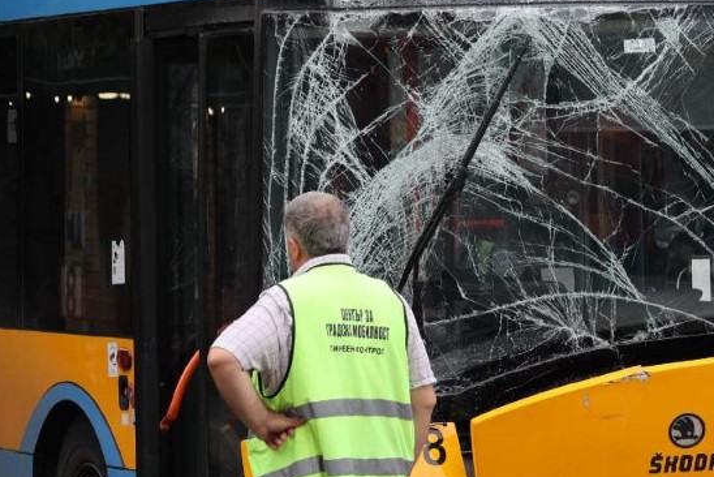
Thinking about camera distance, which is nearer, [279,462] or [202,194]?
[279,462]

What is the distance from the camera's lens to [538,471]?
8.77 m

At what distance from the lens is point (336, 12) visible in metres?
8.84

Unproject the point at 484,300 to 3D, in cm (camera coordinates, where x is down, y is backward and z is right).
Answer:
(19, -879, 40)

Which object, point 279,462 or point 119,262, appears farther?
point 119,262

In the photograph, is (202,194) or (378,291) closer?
(378,291)

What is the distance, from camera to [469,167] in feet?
28.8

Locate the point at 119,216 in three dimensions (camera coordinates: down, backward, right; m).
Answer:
(-0.08, -10.11, -0.85)

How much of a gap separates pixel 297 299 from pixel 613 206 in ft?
5.23

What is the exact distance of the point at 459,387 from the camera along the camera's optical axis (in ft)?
28.7

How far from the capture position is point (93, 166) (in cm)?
1036

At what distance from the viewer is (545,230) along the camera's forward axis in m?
8.84

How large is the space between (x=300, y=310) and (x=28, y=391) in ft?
11.2

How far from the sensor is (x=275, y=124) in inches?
348

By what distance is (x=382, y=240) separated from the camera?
8.74 m

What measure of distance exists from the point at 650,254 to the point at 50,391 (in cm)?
277

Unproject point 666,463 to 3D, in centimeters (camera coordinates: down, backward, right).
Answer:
(71, -887, 97)

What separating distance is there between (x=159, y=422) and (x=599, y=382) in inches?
67.4

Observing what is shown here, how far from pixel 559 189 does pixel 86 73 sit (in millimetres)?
2322

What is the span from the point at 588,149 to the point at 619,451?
955mm

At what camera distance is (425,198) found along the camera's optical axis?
8.79 metres
